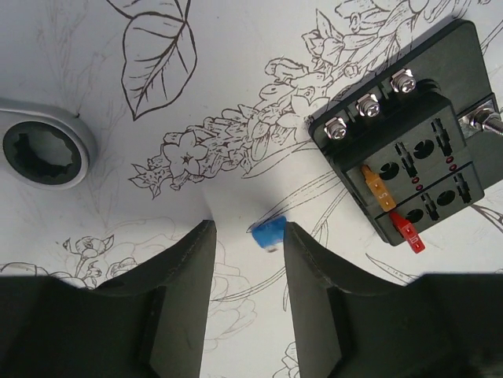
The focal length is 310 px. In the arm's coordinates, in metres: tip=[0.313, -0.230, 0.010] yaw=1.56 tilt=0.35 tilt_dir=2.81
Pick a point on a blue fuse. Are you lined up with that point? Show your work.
Blue fuse: at (268, 234)
Going straight down, the gripper lands at: (238, 220)
Offset right in the picture ≈ 0.015 m
Offset up in the picture ≈ -0.007 m
Picture right, in the arm's axes = (cos(yaw), sin(yaw)) = (cos(1.56), sin(1.56)) = (0.011, 1.000)
Picture up, in the arm's axes = (-sin(yaw), cos(yaw)) = (-1.000, 0.011)
Move = offset right × picture right + offset up × picture up = 0.015 × (0.011, 1.000) + (-0.007) × (-1.000, 0.011) = (0.007, 0.015) m
Goal = tip + move = (0.313, -0.230) + (0.007, 0.015) = (0.320, -0.215) m
Distance to move = √(0.007² + 0.015²) = 0.017 m
Lined up (within 0.02 m)? 0.017 < 0.02, so yes
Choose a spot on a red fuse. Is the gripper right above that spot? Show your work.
Red fuse: at (404, 226)
Going straight down, the gripper lands at: (238, 220)
Offset right in the picture ≈ 0.067 m
Offset up in the picture ≈ 0.015 m
Picture right, in the arm's axes = (cos(yaw), sin(yaw)) = (cos(1.56), sin(1.56)) = (0.011, 1.000)
Picture up, in the arm's axes = (-sin(yaw), cos(yaw)) = (-1.000, 0.011)
Move = offset right × picture right + offset up × picture up = 0.067 × (0.011, 1.000) + 0.015 × (-1.000, 0.011) = (-0.014, 0.067) m
Goal = tip + move = (0.313, -0.230) + (-0.014, 0.067) = (0.299, -0.163) m
Distance to move = √((-0.014)² + 0.067²) = 0.068 m
Lined up (within 0.02 m)? 0.068 ≥ 0.02, so no
